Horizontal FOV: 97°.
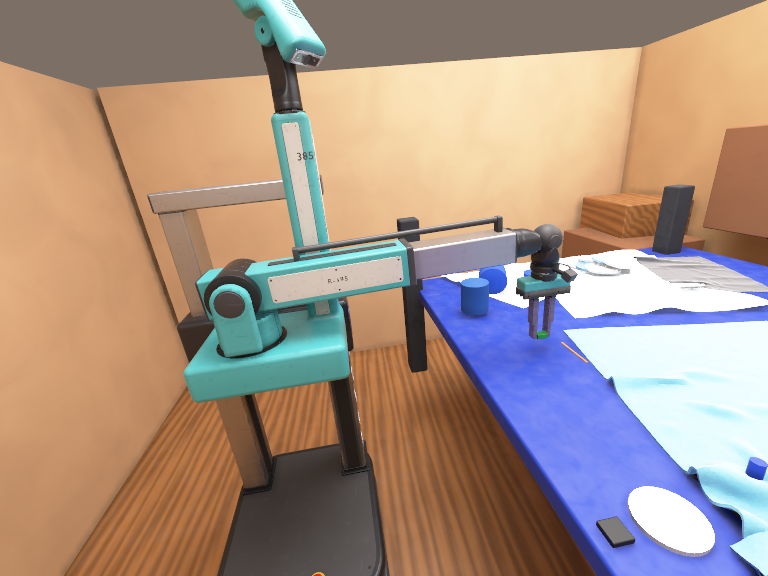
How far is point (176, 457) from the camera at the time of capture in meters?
1.733

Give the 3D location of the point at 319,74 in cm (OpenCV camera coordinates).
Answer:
(-35.9, -118.7, 188.8)

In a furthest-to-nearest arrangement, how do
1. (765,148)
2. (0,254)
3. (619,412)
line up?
(765,148) > (0,254) > (619,412)

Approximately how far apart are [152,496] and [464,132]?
99.08 inches

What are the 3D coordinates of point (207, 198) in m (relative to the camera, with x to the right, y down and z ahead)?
(-0.445, -0.226, 0.856)

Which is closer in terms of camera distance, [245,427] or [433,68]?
[245,427]

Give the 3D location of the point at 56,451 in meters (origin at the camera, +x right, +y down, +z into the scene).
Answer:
(-1.248, 0.623, 1.294)

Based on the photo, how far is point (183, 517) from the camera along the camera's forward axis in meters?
1.423

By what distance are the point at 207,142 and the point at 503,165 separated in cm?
179.9

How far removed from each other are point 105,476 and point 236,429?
94.4 centimetres

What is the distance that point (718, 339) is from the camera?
919 millimetres

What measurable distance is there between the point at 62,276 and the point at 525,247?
5.931ft

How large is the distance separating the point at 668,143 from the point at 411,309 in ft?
6.213

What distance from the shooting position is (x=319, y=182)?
2.634ft

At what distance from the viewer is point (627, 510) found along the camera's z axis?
1.738 ft

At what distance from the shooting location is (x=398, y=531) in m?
1.287

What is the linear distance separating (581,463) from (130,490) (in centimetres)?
191.1

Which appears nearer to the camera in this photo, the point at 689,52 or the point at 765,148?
the point at 765,148

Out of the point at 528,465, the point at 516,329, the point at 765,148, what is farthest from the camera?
the point at 765,148

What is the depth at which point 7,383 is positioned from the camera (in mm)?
1151

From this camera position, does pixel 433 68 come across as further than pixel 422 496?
Yes

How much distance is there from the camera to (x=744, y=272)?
1316mm

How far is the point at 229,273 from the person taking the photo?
700mm
